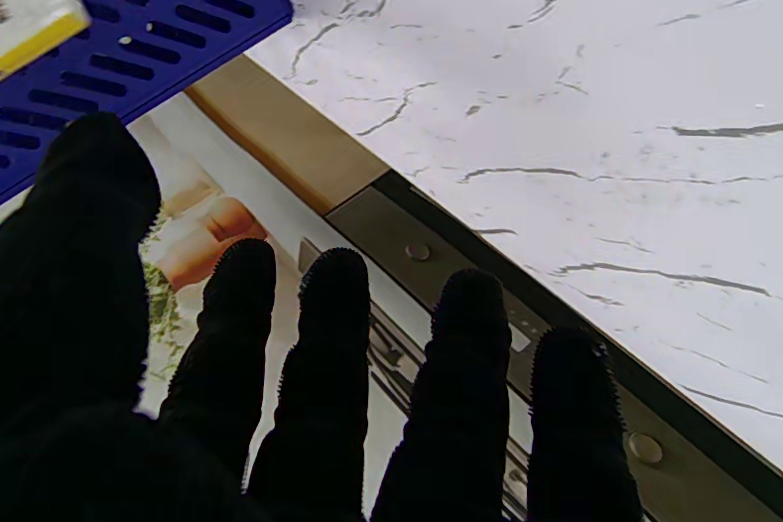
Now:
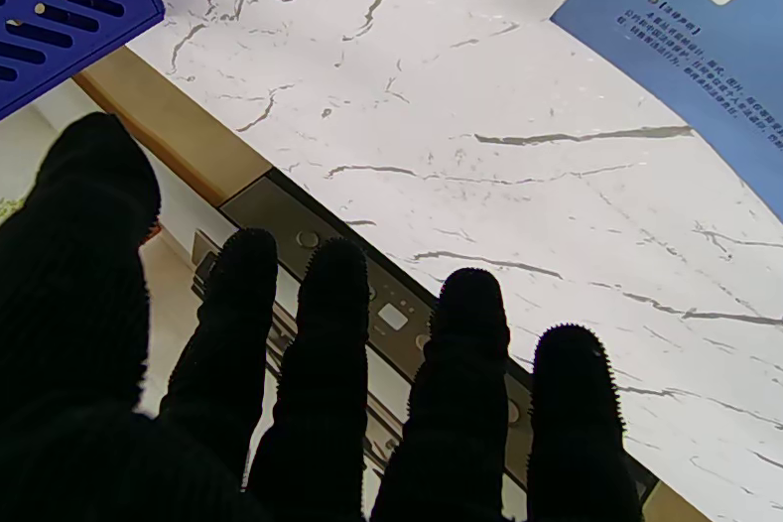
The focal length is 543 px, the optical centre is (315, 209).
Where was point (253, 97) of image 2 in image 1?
[383, 98]
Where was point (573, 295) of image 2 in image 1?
[782, 316]
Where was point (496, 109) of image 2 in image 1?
[709, 96]
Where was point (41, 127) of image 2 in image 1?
[151, 134]
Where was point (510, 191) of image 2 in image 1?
[711, 191]
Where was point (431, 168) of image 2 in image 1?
[602, 167]
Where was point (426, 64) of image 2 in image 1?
[618, 47]
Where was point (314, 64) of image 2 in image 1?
[466, 57]
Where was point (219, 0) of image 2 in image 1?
out of view
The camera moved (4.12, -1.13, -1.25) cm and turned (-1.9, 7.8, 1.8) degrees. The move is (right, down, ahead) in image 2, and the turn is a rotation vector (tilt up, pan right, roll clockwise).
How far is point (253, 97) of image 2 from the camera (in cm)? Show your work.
Match in image 1: (383, 98)
Lens distortion: small
Without the rotation = (383, 98) rotated by (1.9, -7.8, -1.8) degrees = (305, 79)
Disparity in x = 305 − 253 = 52 px
Pixels from centre = 305 − 315 = -10 px
Depth = (focal length × move right − pixels from centre × move ahead) ÷ disparity = (543 × 4.12 − (-10) × (-1.25)) ÷ 52 = (2237.16 − 12.5) ÷ 52 = 2224.66 ÷ 52 = 42.8 cm
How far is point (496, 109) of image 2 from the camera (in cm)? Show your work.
Match in image 1: (709, 96)
Lens distortion: small
Without the rotation = (709, 96) rotated by (1.9, -7.8, -1.8) degrees = (604, 77)
Disparity in x = 604 − 496 = 108 px
Pixels from centre = 604 − 315 = 289 px
Depth = (focal length × move right − pixels from centre × move ahead) ÷ disparity = (543 × 4.12 − 289 × (-1.25)) ÷ 108 = (2237.16 − (-361.25)) ÷ 108 = 2598.41 ÷ 108 = 24.1 cm
